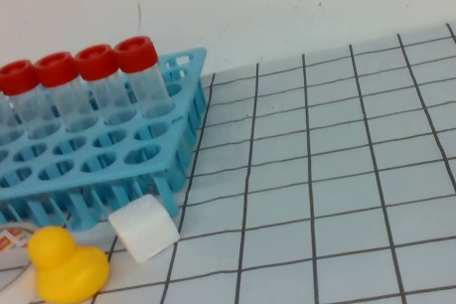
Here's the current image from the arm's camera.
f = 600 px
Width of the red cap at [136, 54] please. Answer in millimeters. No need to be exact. ~24 millimeters
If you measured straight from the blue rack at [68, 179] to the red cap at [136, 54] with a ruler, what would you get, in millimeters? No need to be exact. ~86 millimeters
